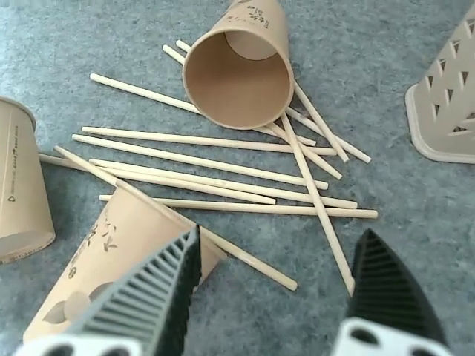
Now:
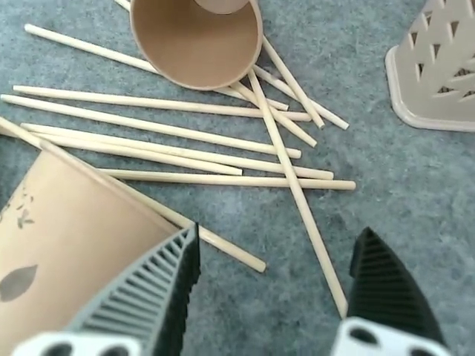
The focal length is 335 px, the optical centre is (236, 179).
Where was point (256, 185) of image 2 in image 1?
[288, 213]
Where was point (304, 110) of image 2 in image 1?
[330, 146]
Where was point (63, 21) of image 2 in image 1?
[121, 69]
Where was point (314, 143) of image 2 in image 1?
[339, 175]
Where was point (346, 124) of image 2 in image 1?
[369, 158]
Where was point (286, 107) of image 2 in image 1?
[313, 143]
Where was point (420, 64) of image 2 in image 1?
[436, 105]
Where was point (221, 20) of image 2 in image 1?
[255, 66]
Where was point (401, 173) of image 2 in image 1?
[421, 203]
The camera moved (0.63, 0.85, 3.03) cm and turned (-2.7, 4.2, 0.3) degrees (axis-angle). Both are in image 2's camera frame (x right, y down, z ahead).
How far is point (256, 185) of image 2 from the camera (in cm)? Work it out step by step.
Match in image 1: (288, 213)
Lens distortion: small
Without the rotation = (288, 213) rotated by (2.7, -4.2, -0.3) degrees = (263, 197)
Disparity in y = 197 - 185 = 12 px
Pixels from centre = 197 - 179 = 18 px
Depth = (focal length * move down - pixels from centre * move ahead) / disparity = (335 * 0.85 - 18 * 3.03) / 12 = (284.75 - 54.54) / 12 = 230.21 / 12 = 19.2 cm
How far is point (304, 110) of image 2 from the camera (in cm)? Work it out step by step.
Match in image 1: (330, 146)
Lens distortion: small
Without the rotation = (330, 146) rotated by (2.7, -4.2, -0.3) degrees = (304, 130)
Disparity in y = 130 - 110 = 20 px
Pixels from centre = 130 - 179 = -49 px
Depth = (focal length * move down - pixels from centre * move ahead) / disparity = (335 * 0.85 - (-49) * 3.03) / 20 = (284.75 - (-148.47)) / 20 = 433.22 / 20 = 21.7 cm
